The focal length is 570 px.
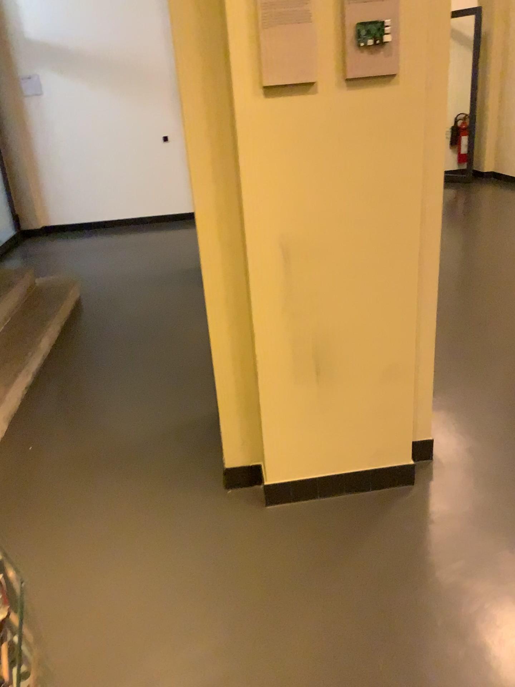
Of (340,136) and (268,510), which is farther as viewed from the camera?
(268,510)

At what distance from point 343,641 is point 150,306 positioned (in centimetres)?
306

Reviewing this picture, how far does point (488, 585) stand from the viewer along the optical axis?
1.70 m

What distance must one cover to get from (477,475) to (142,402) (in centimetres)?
162

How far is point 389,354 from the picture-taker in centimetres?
196

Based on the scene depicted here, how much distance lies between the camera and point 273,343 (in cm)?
186

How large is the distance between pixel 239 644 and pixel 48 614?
597 mm

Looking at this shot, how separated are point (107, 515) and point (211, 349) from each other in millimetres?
741

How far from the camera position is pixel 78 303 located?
434 cm

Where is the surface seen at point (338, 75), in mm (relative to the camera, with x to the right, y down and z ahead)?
(224, -716, 1569)

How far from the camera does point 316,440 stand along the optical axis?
79.6 inches

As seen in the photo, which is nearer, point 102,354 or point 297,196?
point 297,196

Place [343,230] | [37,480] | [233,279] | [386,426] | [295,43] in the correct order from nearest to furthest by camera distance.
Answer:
1. [295,43]
2. [343,230]
3. [233,279]
4. [386,426]
5. [37,480]

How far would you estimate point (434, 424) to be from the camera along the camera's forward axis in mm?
2584

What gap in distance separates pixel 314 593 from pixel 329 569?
11 centimetres

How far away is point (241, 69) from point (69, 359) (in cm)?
235

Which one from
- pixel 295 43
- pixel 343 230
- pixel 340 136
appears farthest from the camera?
pixel 343 230

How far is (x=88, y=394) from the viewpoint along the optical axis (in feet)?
9.95

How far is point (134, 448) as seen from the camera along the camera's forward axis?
99.8 inches

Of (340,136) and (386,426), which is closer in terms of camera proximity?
(340,136)

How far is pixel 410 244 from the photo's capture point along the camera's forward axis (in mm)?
1838

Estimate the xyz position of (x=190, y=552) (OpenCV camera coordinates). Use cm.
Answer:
(-22, 72, 191)

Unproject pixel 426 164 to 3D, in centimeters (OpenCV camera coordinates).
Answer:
(55, -55, 184)
